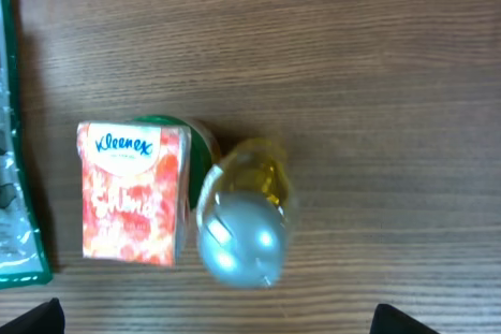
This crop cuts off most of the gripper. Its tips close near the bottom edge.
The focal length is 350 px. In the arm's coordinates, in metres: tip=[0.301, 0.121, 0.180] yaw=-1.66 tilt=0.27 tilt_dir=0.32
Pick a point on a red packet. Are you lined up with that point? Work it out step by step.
Red packet: at (135, 154)
Going straight down, the gripper lands at: (224, 278)
Offset right in the picture ≈ -0.050 m
Offset up in the picture ≈ 0.039 m
Picture right, in the arm's axes = (cos(yaw), sin(yaw)) = (cos(-1.66), sin(-1.66)) = (-0.089, -0.996)
Picture up, in the arm's axes = (-sin(yaw), cos(yaw)) = (0.996, -0.089)
Move = offset right × picture right + offset up × picture up = -0.050 × (-0.089, -0.996) + 0.039 × (0.996, -0.089) = (0.043, 0.046) m
Target = tip + move = (0.301, 0.121) + (0.043, 0.046) = (0.344, 0.167) m
Distance to move = √(0.043² + 0.046²) = 0.063 m
Lined up (within 0.02 m)? 0.063 ≥ 0.02, so no
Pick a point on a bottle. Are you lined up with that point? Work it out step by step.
Bottle: at (247, 200)
Going straight down, the gripper lands at: (224, 278)
Offset right in the picture ≈ 0.008 m
Offset up in the picture ≈ 0.027 m
Picture right, in the arm's axes = (cos(yaw), sin(yaw)) = (cos(-1.66), sin(-1.66)) = (-0.089, -0.996)
Picture up, in the arm's axes = (-sin(yaw), cos(yaw)) = (0.996, -0.089)
Move = offset right × picture right + offset up × picture up = 0.008 × (-0.089, -0.996) + 0.027 × (0.996, -0.089) = (0.026, -0.010) m
Target = tip + move = (0.301, 0.121) + (0.026, -0.010) = (0.327, 0.111) m
Distance to move = √(0.026² + (-0.010)²) = 0.028 m
Lined up (within 0.02 m)? 0.028 ≥ 0.02, so no
